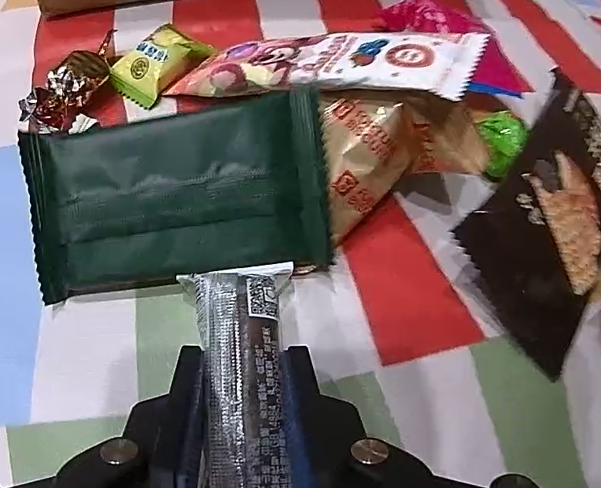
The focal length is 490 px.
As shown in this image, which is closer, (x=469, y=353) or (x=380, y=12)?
(x=469, y=353)

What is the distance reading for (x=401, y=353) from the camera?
0.461 feet

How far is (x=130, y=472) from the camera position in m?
0.069

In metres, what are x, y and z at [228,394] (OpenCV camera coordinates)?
(-0.016, 0.036, 0.109)

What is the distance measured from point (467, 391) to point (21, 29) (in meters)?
0.265

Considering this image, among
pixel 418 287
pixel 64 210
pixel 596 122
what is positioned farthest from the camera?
pixel 596 122

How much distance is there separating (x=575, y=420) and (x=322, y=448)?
0.344ft

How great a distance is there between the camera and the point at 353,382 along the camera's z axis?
13.4 centimetres

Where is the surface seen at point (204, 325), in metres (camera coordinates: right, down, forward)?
(-0.024, 0.021, 0.121)

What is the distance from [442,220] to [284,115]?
0.228 ft

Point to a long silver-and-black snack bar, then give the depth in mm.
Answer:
(247, 396), 110 mm

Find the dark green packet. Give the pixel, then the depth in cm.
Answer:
(175, 196), 13.5 cm

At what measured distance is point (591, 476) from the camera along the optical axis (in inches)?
4.84

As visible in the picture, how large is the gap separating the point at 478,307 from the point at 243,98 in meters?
0.110

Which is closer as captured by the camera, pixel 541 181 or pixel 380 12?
pixel 541 181

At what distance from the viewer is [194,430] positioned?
8.6cm

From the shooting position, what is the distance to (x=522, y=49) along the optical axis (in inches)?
9.69

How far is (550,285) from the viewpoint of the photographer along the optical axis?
0.138 m

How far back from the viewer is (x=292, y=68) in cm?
14.9

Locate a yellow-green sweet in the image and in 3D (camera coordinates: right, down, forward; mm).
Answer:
(159, 66), at (-56, -72, 181)

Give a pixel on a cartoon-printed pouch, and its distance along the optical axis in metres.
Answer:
(352, 62), 0.140 metres
